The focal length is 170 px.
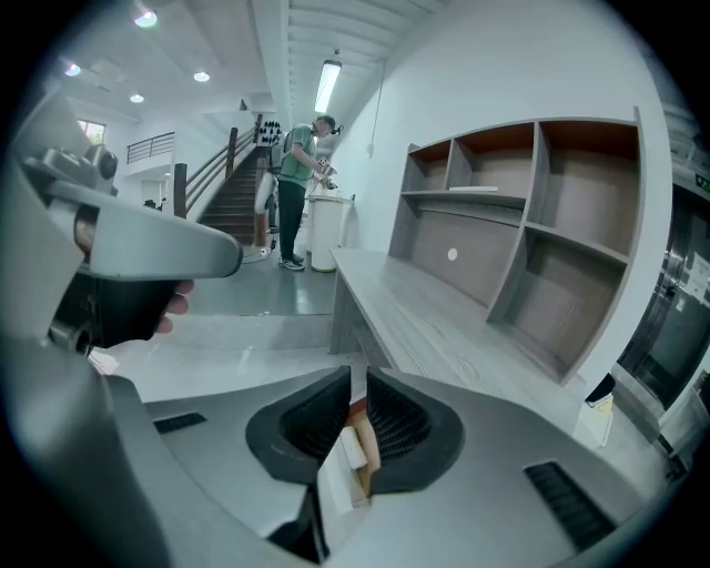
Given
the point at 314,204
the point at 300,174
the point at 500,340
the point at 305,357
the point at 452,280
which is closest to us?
the point at 500,340

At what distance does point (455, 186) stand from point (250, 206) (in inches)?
125.28

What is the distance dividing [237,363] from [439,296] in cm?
113.3

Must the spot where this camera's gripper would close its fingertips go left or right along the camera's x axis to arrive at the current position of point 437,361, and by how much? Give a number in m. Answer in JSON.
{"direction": "right", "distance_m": 0.140}

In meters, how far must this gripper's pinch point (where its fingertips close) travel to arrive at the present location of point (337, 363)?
1.029

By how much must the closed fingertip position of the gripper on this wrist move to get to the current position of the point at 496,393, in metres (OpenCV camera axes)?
(0.222, 0.114, 0.082)

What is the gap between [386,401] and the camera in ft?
0.281

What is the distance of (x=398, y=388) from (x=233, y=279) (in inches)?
62.50

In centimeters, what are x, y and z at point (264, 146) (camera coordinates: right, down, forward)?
(-290.0, -432.1, 390.5)

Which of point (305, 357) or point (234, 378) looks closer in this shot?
point (234, 378)

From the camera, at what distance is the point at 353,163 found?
1.930m

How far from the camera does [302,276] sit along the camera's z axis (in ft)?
4.958

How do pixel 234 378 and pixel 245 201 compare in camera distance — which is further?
pixel 245 201

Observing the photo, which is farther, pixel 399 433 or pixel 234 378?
pixel 234 378

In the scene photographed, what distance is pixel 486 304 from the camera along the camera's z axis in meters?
0.491

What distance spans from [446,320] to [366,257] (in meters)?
0.493

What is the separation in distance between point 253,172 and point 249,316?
399.6cm

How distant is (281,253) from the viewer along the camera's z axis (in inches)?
63.15

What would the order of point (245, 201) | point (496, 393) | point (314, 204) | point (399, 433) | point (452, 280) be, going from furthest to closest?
point (245, 201)
point (314, 204)
point (452, 280)
point (496, 393)
point (399, 433)

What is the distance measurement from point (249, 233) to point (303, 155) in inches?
65.78

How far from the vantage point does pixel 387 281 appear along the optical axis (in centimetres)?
54.9

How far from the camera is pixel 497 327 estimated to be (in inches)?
14.44

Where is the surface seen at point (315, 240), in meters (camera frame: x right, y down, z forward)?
(-0.424, -0.459, 1.616)

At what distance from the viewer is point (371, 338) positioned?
3.010 ft

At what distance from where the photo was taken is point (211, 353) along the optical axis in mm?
828

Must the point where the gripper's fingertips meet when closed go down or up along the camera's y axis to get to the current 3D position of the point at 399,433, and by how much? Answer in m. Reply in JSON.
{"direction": "down", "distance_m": 0.028}

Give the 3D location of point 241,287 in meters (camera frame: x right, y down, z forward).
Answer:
(-0.896, 0.015, 1.133)
